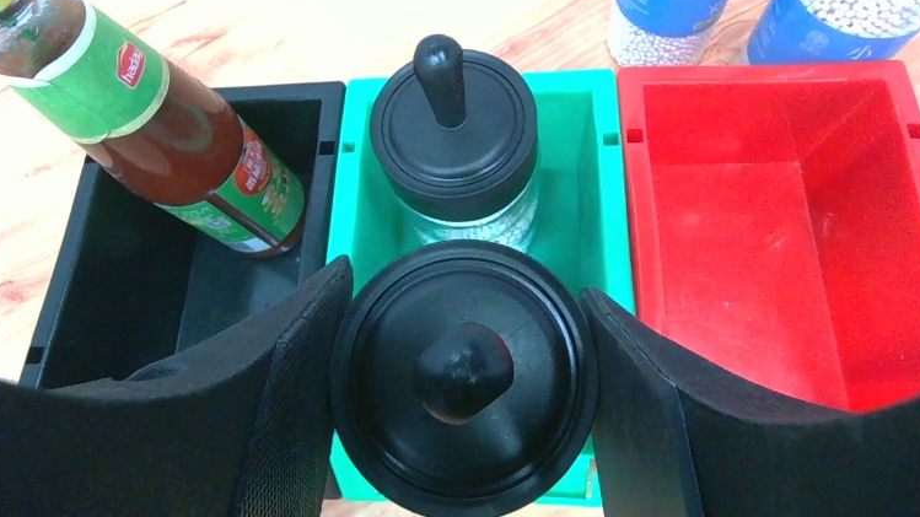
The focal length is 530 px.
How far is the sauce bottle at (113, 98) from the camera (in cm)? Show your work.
Actual size ≈ 4.1 cm
Edge pixels: (79, 144), (152, 48)
Size in the image = sqrt((152 - 79)^2 + (144 - 48)^2) = 121 px
Depth = focal length * actual size / size in the image = 530 * 4.1 / 121 = 18.0 cm
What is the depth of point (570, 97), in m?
0.235
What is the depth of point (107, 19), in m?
0.168
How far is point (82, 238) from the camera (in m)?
0.229
